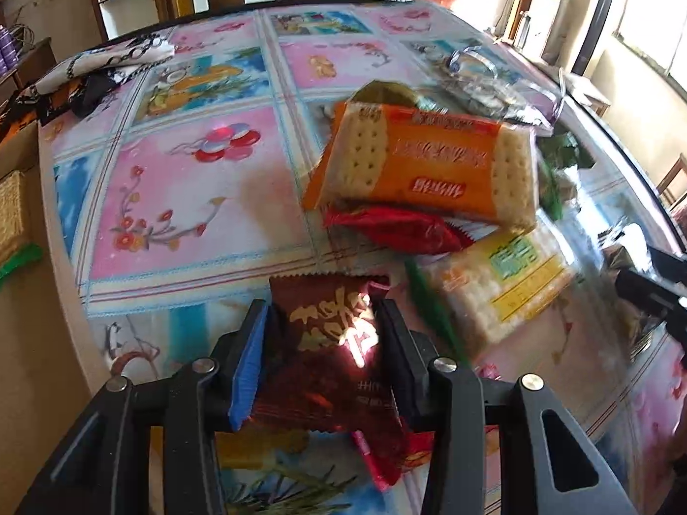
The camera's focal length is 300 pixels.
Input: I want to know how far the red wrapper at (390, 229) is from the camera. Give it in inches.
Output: Along the camera's viewing axis, the red wrapper at (390, 229) is 5.2 inches out.
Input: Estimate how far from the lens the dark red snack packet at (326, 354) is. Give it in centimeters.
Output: From where the picture was taken, the dark red snack packet at (326, 354) is about 9.5 centimeters away.
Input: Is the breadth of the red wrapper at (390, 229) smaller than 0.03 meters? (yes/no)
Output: yes
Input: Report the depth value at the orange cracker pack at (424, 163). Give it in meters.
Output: Along the camera's viewing axis, the orange cracker pack at (424, 163) is 0.139 meters out.
